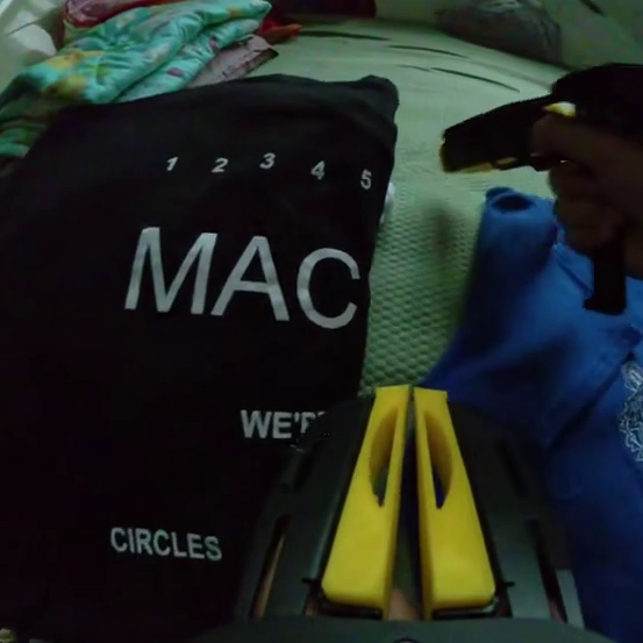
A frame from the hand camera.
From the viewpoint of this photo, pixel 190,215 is 20.3 centimeters away.
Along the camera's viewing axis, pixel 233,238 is 20.3 centimeters out.
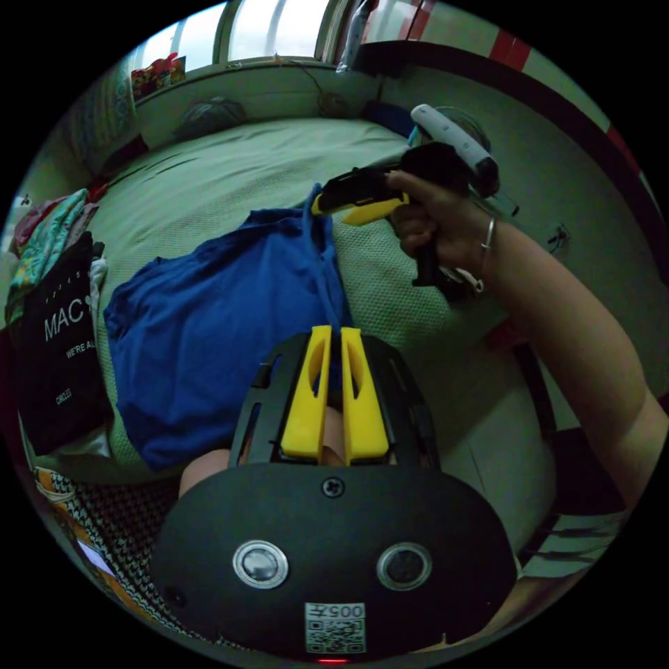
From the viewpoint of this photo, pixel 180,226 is 35.1 centimeters away.
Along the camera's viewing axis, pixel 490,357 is 117.2 centimeters out.
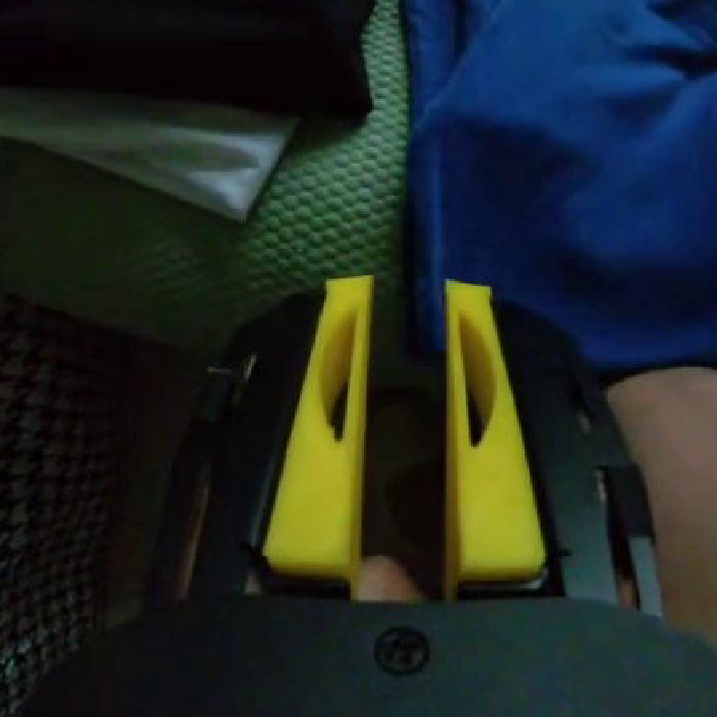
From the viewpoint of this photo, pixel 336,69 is 22.5 centimeters away.
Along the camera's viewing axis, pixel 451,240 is 25.1 centimeters out.
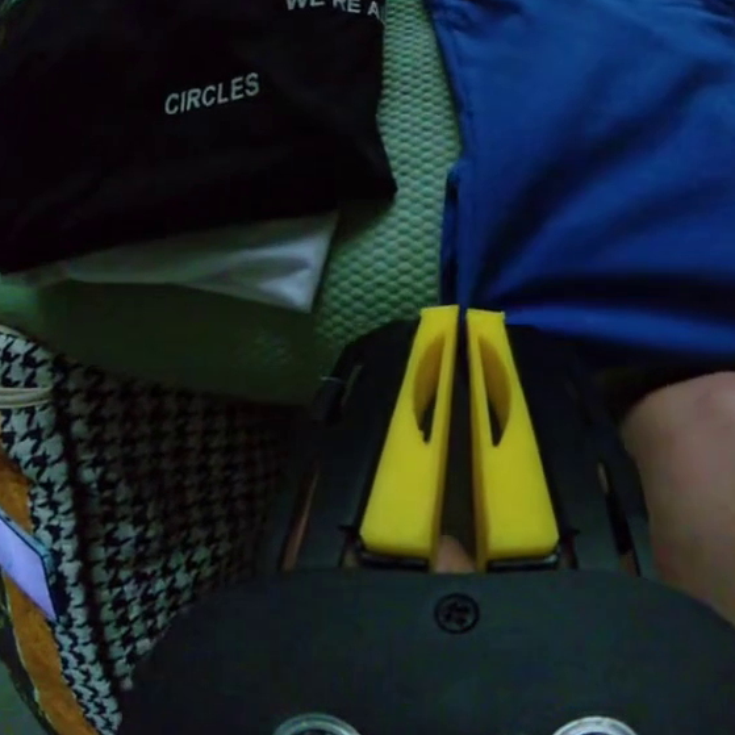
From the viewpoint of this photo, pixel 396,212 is 24.4 centimeters away.
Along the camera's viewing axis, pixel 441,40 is 21.3 centimeters out.
